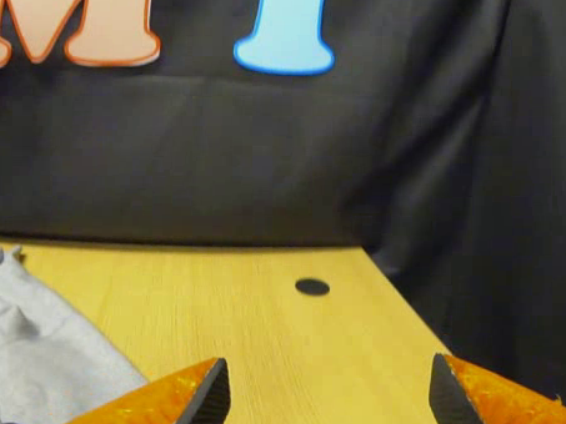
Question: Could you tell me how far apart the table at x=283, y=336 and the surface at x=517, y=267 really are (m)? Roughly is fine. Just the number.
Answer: 0.48

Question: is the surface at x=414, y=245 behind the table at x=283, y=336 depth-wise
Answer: Yes.

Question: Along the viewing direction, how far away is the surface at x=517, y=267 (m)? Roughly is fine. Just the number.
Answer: 0.67

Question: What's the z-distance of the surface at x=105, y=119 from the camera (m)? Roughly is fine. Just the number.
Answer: 0.59

